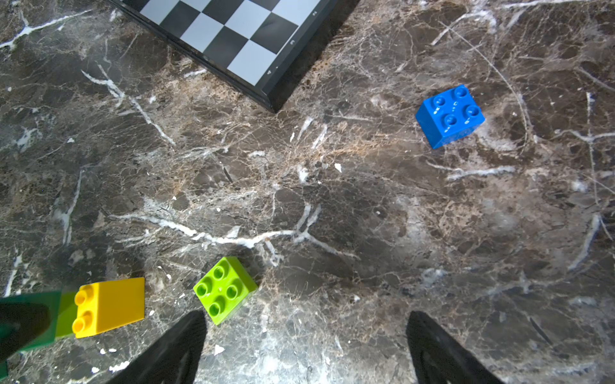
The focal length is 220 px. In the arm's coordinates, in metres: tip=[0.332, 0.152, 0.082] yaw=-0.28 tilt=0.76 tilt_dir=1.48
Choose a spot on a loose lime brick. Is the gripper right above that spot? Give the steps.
Loose lime brick: pixel (225, 289)
Spot straight below the gripper: (321, 296)
Error right in the image ≈ -0.067 m
Error up in the image ≈ 0.005 m
Image right, in the arm's axes = (cos(yaw), sin(yaw)) = (cos(-0.28), sin(-0.28)) = (0.961, -0.276)
Image up, in the arm's axes = (-sin(yaw), cos(yaw)) = (0.276, 0.961)
Move = error right * image right + error up * image up = -0.067 * (0.961, -0.276) + 0.005 * (0.276, 0.961) = (-0.063, 0.023) m
Target = tip + move = (0.332, 0.152) + (-0.063, 0.023) = (0.269, 0.175) m
Distance to move = sqrt((-0.063)^2 + 0.023^2) = 0.067 m
Lined up (within 0.02 m)? 0.067 >= 0.02, so no
